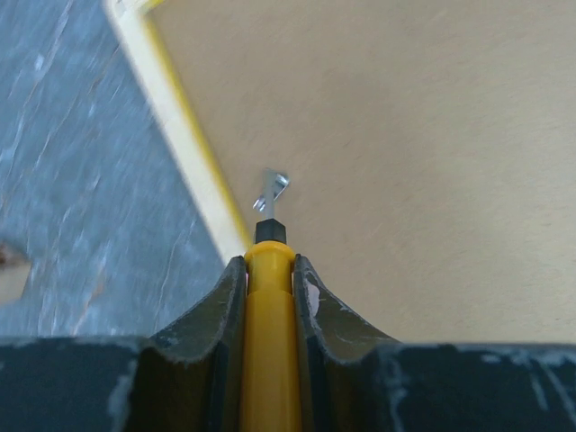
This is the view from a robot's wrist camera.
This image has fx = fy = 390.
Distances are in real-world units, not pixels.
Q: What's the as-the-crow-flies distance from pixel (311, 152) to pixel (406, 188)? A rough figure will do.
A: About 0.05 m apart.
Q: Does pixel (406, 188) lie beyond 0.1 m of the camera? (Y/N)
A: Y
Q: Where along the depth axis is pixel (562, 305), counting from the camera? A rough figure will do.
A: About 0.17 m.
